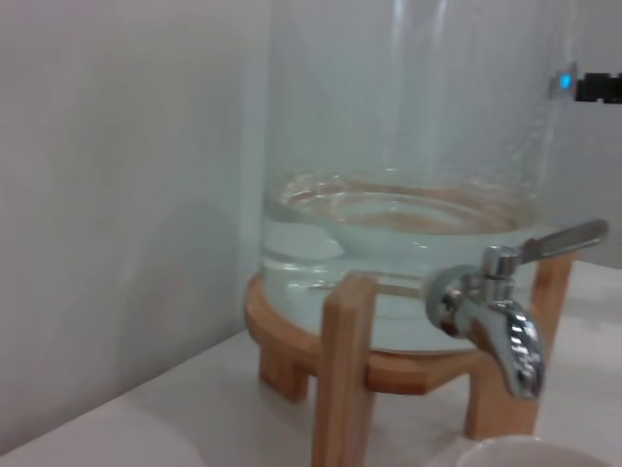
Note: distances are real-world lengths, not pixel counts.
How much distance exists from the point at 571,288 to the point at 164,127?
0.465 m

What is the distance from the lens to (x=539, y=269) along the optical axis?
0.343 m

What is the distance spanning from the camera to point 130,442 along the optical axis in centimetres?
36.0

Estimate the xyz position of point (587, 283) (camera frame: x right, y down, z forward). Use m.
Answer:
(0.309, 0.052, 0.653)

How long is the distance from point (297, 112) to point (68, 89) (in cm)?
13.1

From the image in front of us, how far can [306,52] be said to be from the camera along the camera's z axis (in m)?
0.291

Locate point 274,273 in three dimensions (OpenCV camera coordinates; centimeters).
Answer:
(-1.6, 2.0, 31.1)

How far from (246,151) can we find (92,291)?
6.25 inches

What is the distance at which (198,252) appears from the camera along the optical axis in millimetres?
446

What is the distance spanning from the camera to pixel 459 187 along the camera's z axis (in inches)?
11.13

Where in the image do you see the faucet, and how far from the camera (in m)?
[501, 326], 0.235 m

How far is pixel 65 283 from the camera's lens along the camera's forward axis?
1.180 ft

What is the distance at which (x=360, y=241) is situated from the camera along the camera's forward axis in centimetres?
27.0

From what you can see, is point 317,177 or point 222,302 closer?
point 317,177

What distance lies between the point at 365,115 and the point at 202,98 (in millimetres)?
166

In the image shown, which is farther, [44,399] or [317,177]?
[44,399]

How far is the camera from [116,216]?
0.378 metres

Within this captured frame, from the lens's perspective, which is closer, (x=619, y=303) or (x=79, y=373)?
(x=79, y=373)
